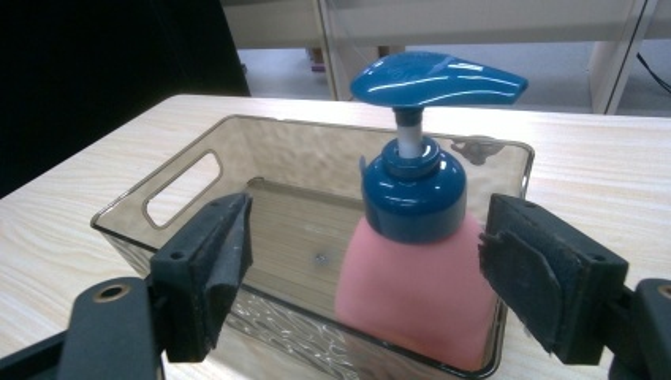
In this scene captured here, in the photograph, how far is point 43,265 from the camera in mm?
329

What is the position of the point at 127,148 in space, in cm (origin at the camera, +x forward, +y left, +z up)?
(49.2, 29.9, 6.0)

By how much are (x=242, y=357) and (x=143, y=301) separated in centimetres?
18.9

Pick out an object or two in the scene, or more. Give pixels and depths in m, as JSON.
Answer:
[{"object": "oval handle cut-out", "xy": [185, 189], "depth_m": 0.383}, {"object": "bottle", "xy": [415, 285], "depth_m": 0.124}]

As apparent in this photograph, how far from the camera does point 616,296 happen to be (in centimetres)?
6.5

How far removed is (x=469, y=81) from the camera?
84mm

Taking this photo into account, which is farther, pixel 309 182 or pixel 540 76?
pixel 540 76

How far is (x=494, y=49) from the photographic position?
1984mm

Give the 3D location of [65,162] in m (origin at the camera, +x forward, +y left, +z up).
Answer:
(0.493, 0.389, 0.040)

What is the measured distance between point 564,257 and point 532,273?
10 mm

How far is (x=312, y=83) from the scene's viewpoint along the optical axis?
85.21 inches

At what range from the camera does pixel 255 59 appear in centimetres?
274.3

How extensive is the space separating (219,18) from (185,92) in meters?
0.36

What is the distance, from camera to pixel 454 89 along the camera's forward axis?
0.09 meters

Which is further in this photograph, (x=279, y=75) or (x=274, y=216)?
(x=279, y=75)

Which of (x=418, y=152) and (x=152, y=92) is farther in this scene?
(x=152, y=92)

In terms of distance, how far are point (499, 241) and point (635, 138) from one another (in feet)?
1.06

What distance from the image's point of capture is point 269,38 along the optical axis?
1757mm
